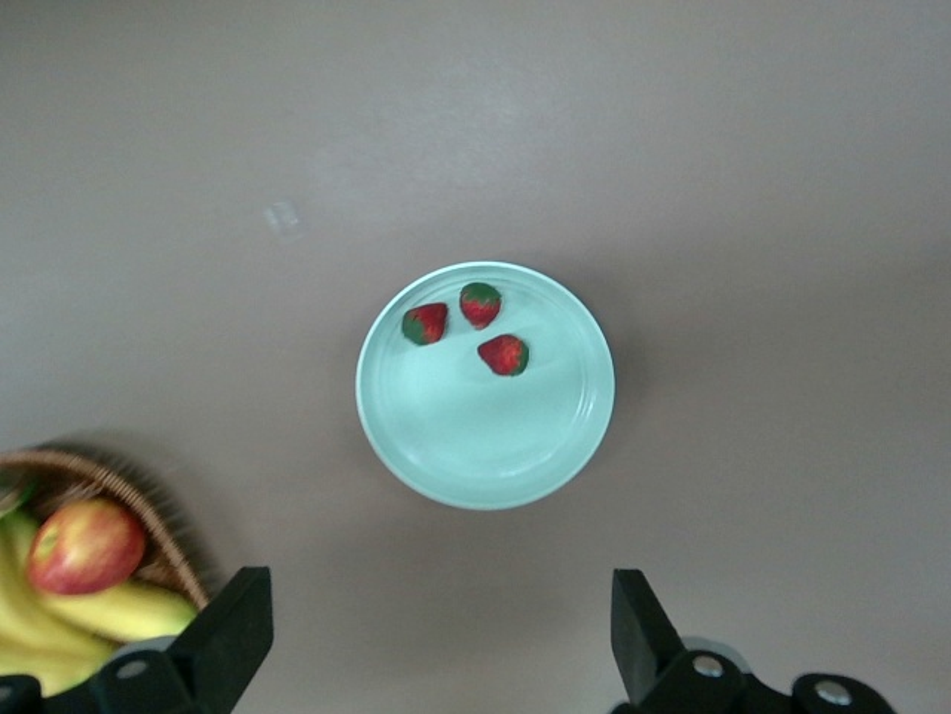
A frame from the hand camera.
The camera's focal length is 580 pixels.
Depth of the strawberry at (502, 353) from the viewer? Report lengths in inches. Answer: It's about 16.9 in away.
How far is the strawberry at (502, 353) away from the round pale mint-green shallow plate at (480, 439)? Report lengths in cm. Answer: The distance is about 8.4 cm.
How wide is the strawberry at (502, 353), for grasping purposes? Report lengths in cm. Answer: 3.0 cm, roughly.
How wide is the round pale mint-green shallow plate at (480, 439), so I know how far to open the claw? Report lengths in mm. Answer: It measures about 196 mm.
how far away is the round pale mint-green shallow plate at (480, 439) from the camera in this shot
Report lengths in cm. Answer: Roughly 47.3 cm.
